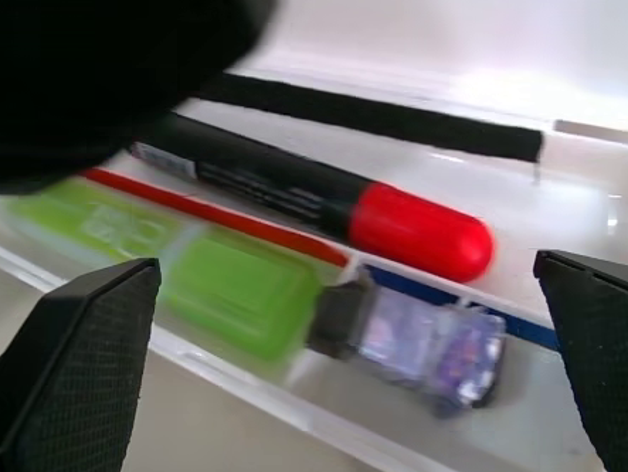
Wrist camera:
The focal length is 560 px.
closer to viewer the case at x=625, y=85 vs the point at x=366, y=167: case at x=625, y=85
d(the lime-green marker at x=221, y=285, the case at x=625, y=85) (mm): 110
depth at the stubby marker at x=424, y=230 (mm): 138
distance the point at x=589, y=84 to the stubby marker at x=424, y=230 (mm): 53
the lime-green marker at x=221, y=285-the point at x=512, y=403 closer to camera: point at x=512, y=403
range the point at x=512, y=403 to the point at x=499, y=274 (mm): 32
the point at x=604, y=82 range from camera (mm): 132
